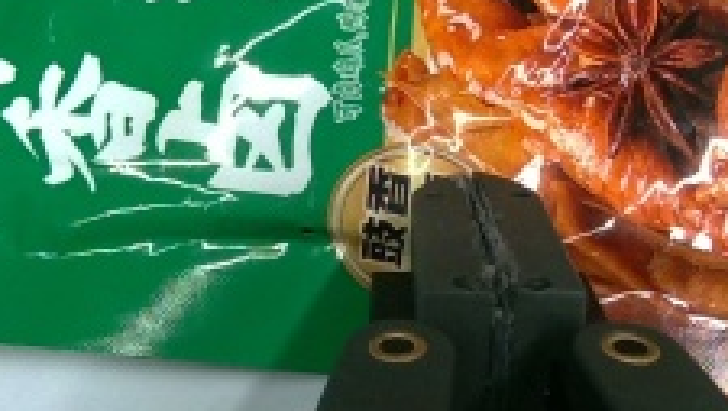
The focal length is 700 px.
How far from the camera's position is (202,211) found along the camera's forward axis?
108 millimetres

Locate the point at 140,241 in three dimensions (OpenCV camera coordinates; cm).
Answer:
(-3.4, 0.5, 10.8)

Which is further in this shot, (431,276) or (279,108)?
(279,108)

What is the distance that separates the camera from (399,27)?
115mm

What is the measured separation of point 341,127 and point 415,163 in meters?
0.013

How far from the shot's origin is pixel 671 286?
0.104m

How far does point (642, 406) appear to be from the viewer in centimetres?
6.0

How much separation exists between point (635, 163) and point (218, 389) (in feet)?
0.236

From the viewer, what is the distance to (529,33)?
0.113m

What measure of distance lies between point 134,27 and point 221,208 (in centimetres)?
3.7

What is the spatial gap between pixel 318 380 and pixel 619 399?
55mm

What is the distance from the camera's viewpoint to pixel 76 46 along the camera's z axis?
0.389ft

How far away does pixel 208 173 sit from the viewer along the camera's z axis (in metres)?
0.109

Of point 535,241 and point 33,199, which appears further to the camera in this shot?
point 33,199

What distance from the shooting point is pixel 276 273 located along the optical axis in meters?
0.106

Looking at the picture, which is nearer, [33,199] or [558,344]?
[558,344]

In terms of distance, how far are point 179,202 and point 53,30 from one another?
0.040 m

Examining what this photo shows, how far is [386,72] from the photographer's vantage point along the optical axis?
0.112m

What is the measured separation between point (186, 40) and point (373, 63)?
0.031 m

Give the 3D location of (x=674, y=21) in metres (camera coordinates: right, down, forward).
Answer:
(0.052, -0.031, 0.113)

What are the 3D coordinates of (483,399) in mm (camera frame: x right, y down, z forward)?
(13, 21, 75)
